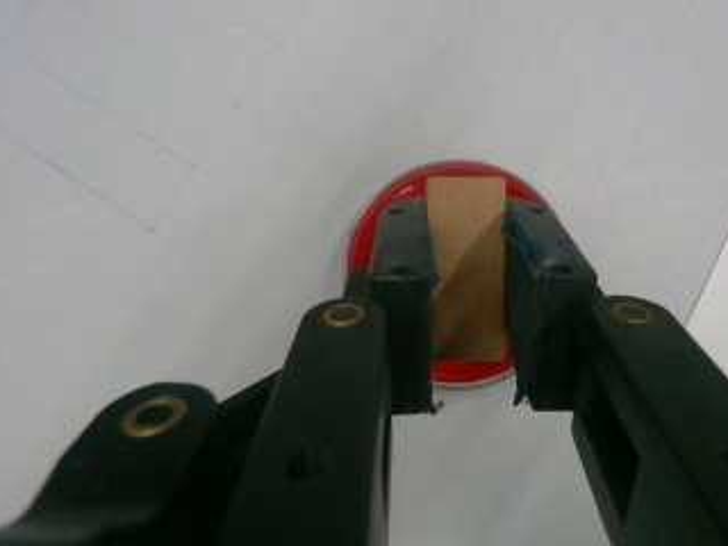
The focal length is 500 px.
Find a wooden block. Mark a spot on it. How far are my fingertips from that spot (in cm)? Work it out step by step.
Where the fingertips would meet: at (458, 251), depth ≈ 10.8 cm
Wooden block: at (465, 199), depth ≈ 10.1 cm
Forward = object depth - fingertip depth = 10.1 - 10.8 = -0.7 cm
Right of the fingertips ≈ 0.1 cm
Down from the fingertips ≈ -1.1 cm
Distance = √(forward² + right² + down²) = √((-0.7)² + 0.1² + (-1.1)²) = 1.3 cm
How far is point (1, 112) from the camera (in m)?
0.205
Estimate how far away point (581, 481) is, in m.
0.175
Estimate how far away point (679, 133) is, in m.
0.186
